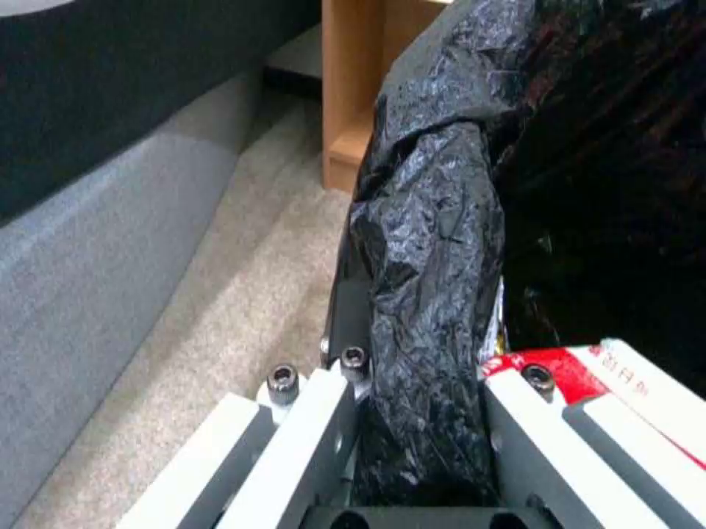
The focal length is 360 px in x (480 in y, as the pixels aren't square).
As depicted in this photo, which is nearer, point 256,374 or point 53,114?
point 53,114

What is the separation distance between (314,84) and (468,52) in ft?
2.97

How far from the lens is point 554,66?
14.2cm

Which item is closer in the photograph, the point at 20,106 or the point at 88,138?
the point at 20,106

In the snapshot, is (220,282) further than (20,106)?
Yes

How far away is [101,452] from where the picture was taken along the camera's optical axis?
0.38 metres

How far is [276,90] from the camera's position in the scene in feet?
3.29

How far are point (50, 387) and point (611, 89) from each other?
18.38 inches

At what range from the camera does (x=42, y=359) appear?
13.02 inches

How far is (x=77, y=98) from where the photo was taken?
0.32 m

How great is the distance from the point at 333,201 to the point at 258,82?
0.38 meters

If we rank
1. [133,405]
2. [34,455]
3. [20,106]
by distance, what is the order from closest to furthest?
[20,106], [34,455], [133,405]

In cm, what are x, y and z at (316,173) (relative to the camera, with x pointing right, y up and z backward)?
(-7.7, 14.7, -74.8)

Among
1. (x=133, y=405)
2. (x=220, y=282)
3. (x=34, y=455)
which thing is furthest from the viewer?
(x=220, y=282)

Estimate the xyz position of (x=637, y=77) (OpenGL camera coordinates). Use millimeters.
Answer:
(121, 61, -151)

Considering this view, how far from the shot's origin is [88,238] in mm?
364

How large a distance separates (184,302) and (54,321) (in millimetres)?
179

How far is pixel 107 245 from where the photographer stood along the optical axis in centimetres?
38.6

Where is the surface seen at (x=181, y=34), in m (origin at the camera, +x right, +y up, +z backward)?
(-0.194, 0.197, -0.403)

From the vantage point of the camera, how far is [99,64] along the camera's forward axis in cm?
32.4

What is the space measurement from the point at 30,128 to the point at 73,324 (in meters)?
0.15

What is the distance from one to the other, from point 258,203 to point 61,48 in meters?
0.39

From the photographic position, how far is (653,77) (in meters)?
0.15
